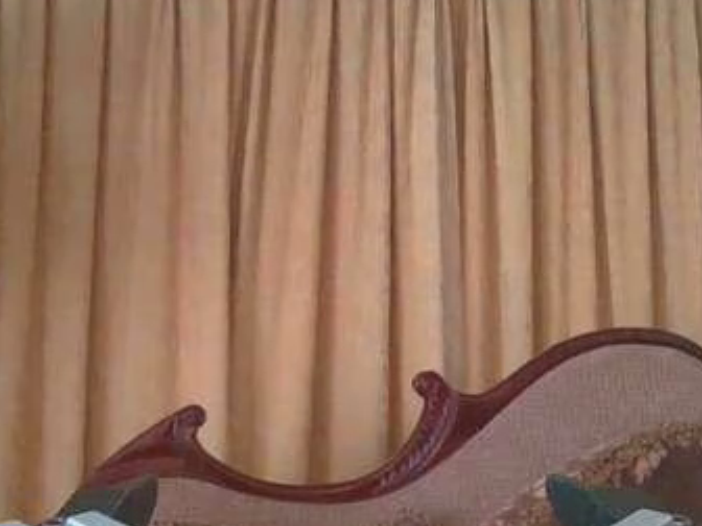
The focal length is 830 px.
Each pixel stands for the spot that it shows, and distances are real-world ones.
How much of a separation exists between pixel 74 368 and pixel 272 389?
0.575 meters

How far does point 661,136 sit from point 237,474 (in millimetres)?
1760

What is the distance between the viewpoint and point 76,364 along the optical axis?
2316 mm

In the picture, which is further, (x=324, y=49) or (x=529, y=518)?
(x=324, y=49)

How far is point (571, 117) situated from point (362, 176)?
0.715 metres

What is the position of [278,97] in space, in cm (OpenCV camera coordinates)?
(-22.0, -50.1, 251.3)

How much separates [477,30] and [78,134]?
1271 mm

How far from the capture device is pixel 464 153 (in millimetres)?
2595

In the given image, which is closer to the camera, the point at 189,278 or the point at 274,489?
the point at 274,489

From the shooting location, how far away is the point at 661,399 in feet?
6.409

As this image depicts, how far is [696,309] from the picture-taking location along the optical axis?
103.86 inches

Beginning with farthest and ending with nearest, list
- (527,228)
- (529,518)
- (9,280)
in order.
(527,228) → (9,280) → (529,518)

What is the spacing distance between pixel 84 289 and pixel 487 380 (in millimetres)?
1227

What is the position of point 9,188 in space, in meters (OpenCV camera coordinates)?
(-0.986, -0.214, 2.339)

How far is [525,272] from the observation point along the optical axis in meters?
2.572

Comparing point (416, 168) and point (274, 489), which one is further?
point (416, 168)

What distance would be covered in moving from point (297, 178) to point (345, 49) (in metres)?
0.432

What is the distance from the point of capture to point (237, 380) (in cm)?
239.1

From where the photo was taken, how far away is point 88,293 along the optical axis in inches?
92.47

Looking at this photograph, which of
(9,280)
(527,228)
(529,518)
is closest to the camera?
(529,518)

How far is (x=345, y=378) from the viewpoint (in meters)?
2.443

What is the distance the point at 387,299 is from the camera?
246.4 centimetres

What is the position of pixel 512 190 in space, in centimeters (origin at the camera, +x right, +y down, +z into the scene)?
(49.9, -22.1, 259.2)
